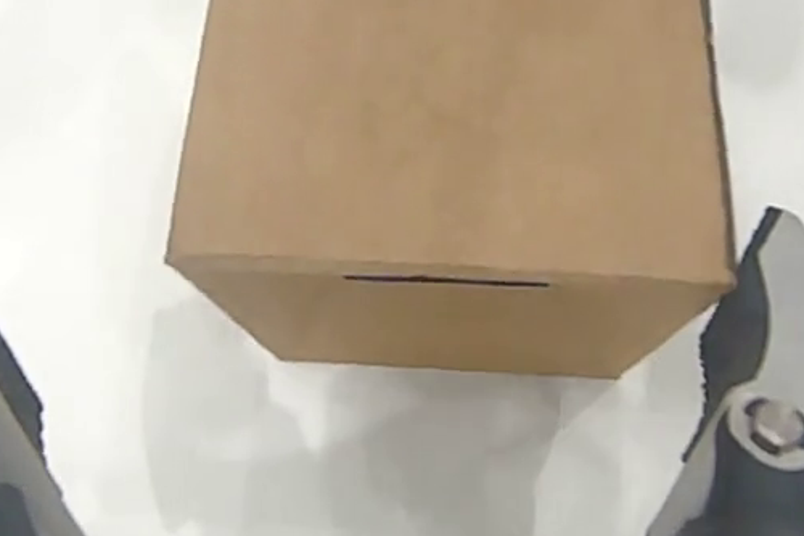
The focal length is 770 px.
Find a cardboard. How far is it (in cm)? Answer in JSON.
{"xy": [454, 148], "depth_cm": 11.3}
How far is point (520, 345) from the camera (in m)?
0.153
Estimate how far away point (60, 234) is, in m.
0.206
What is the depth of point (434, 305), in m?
0.129
